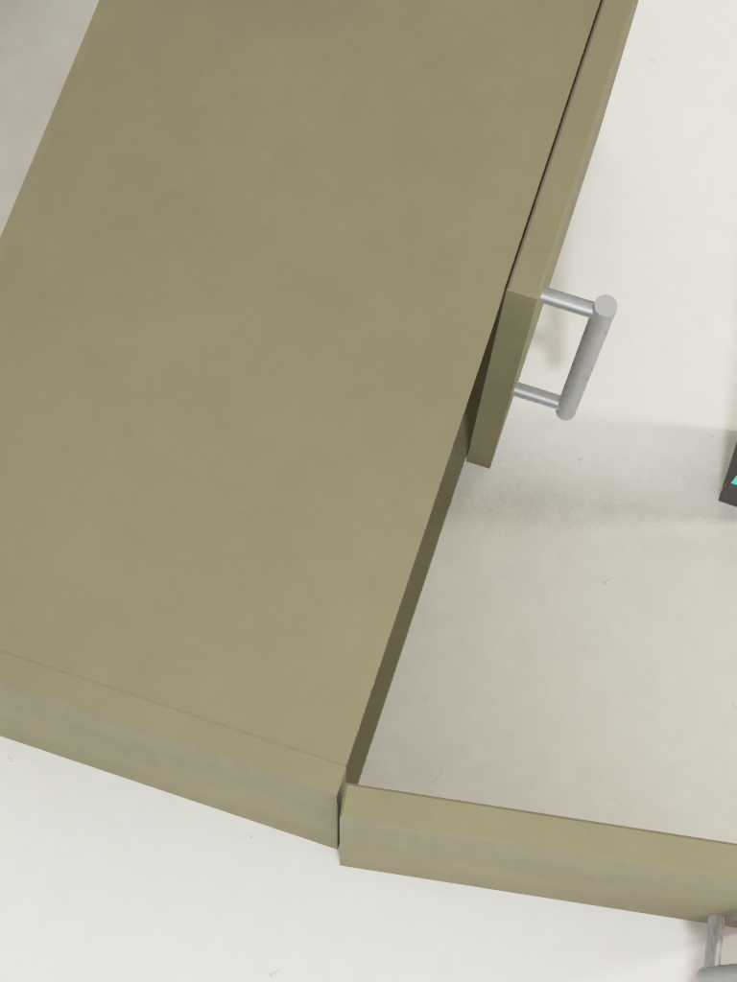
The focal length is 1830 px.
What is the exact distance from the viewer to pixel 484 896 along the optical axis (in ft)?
3.21

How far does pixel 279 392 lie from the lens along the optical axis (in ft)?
2.54

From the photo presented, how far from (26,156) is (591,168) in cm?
33.7

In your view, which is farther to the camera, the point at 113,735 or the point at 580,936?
the point at 580,936

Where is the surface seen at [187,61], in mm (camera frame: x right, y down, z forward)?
(-81, -191, 817)

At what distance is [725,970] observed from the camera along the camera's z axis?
0.85 meters

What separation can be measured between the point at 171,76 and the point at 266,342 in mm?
133

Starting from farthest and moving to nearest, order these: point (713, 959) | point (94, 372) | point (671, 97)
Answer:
point (671, 97) → point (713, 959) → point (94, 372)

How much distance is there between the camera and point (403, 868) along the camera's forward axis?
36.62 inches

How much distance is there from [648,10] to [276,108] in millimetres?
398

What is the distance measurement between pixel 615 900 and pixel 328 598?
269 millimetres

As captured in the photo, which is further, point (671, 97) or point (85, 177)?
point (671, 97)

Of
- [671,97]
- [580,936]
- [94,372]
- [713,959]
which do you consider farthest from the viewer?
[671,97]

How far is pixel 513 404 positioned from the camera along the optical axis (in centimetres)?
105.3

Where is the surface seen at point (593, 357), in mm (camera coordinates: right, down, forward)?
(110, -66, 898)

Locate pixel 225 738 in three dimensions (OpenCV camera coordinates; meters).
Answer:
(-0.057, 0.099, 0.735)

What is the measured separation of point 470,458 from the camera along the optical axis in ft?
3.39

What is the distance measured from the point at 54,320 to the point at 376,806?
247mm

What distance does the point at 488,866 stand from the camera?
2.761 feet

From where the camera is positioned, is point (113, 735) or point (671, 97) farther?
point (671, 97)

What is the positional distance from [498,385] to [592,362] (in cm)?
4.8

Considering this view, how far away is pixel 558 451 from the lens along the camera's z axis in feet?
3.43

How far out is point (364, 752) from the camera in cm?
98.6
